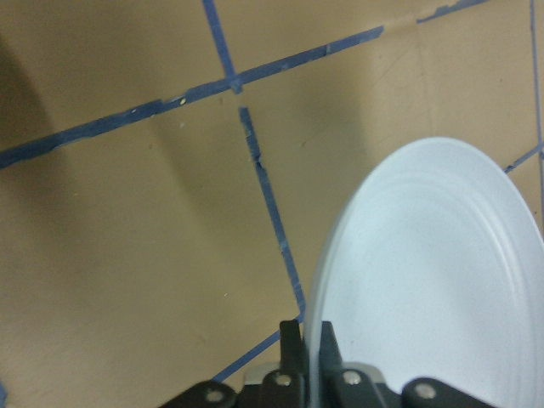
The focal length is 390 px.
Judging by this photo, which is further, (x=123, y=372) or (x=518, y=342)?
(x=123, y=372)

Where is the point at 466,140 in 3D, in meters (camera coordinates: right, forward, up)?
(0.251, 0.516, 0.085)

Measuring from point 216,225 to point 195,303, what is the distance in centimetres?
6.9

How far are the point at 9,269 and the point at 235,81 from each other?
216 millimetres

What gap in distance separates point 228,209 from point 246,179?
0.031m

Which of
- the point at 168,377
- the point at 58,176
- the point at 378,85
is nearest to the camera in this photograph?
the point at 58,176

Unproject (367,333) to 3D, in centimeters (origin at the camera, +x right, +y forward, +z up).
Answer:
(4.9, 20.9, -6.8)

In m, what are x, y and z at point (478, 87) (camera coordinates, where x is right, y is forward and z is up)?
(0.267, 0.514, 0.155)

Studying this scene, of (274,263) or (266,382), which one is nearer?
(266,382)

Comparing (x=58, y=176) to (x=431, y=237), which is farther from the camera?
(x=58, y=176)

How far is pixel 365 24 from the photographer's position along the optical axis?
1.300ft

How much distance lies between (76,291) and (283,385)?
0.227 m

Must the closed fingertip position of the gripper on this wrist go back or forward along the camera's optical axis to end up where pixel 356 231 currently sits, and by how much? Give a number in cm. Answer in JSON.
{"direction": "forward", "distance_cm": 4.2}

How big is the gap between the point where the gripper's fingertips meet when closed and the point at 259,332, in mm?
229

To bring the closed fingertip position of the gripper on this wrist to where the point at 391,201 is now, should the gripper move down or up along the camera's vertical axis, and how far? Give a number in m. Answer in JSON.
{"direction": "up", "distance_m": 0.059}

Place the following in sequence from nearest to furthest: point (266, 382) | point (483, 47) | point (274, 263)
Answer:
point (266, 382), point (274, 263), point (483, 47)

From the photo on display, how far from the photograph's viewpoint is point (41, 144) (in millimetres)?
261

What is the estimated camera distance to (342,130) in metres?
0.400

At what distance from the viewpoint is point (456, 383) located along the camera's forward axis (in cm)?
22.1

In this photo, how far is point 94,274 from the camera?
0.290 metres

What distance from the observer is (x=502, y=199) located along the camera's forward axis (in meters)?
0.229

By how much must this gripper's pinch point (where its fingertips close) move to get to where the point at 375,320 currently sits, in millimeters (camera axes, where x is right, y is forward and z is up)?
(42, 52, -4)

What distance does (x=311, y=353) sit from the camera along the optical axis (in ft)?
0.440

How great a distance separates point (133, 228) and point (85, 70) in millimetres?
116

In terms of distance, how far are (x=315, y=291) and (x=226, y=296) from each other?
8.25 inches

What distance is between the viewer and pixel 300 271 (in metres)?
0.396

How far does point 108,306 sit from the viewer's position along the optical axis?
298 mm
